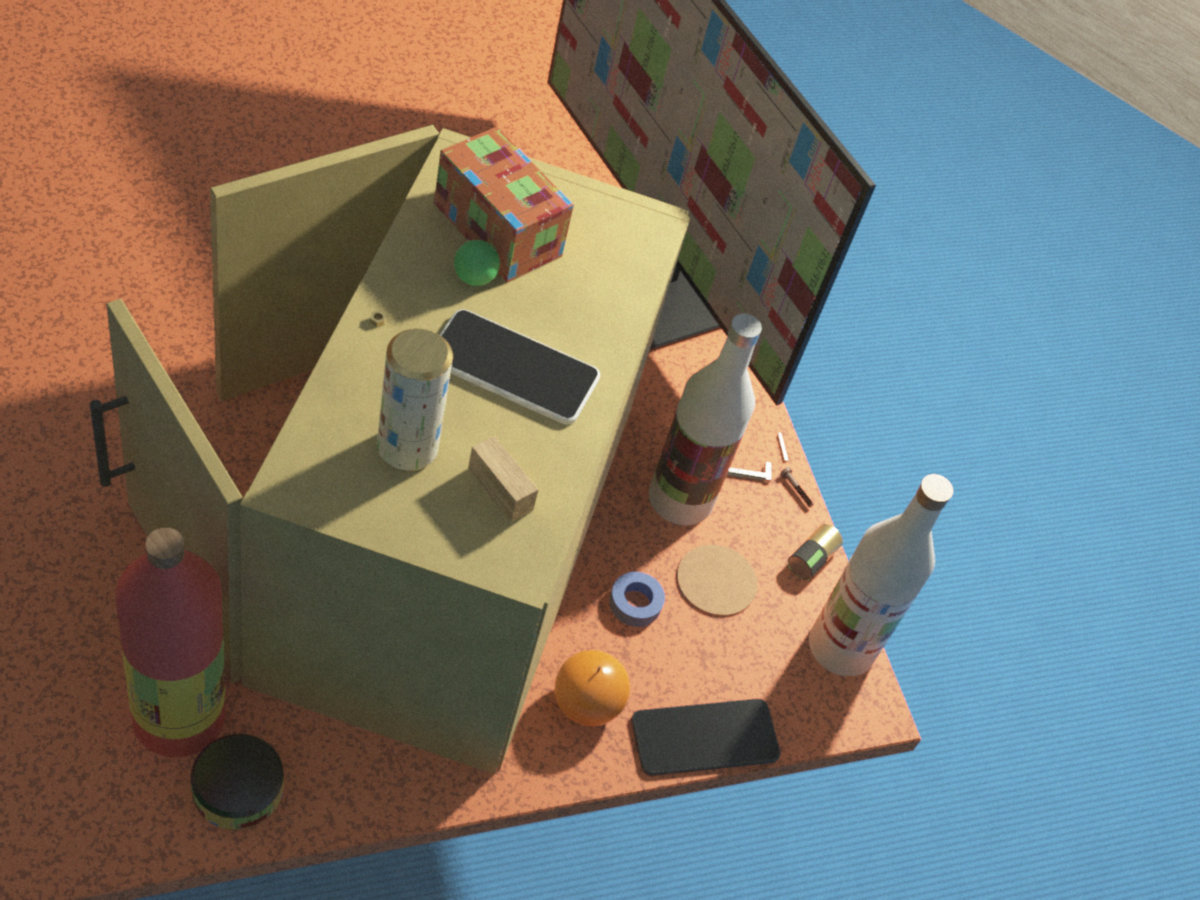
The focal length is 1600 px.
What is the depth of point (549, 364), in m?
1.460
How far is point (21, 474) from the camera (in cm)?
167.8
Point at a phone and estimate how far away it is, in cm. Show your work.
Pixel: (519, 367)
Opposite edges: (441, 333), (587, 399)
Size in the image = √((587 - 441)² + (399 - 333)²) = 160 px
True size ≈ 14.7 cm
Distance from the camera = focal length × true size / size in the image = 1600 × 14.7 / 160 = 147.0 cm
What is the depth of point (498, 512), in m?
1.365
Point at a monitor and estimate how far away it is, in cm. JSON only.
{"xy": [717, 162], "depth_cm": 175.9}
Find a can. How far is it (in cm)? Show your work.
Pixel: (237, 781)
Opposite edges: (237, 734), (237, 829)
Size in the image = 829 - 734 = 95 px
True size ≈ 8.8 cm
Distance from the camera = focal length × true size / size in the image = 1600 × 8.8 / 95 = 148.2 cm
